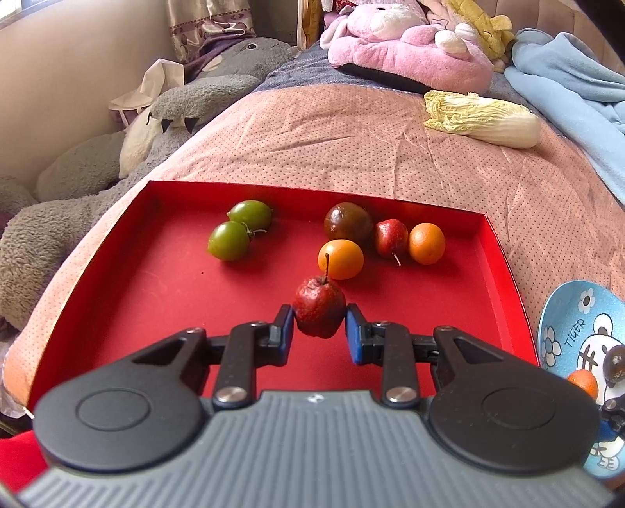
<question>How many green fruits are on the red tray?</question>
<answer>There are two green fruits on the red tray.</answer>
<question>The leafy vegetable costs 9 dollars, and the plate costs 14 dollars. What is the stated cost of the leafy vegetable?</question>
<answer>9 dollars.</answer>
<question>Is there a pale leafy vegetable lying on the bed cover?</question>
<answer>Yes, a pale leafy vegetable is lying on the bed cover.</answer>
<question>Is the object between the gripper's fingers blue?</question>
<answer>No, the object between the gripper's fingers is red.</answer>
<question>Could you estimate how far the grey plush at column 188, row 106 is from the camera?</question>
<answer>About 668 mm.</answer>
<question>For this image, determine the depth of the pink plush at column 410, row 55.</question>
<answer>About 449 mm.</answer>
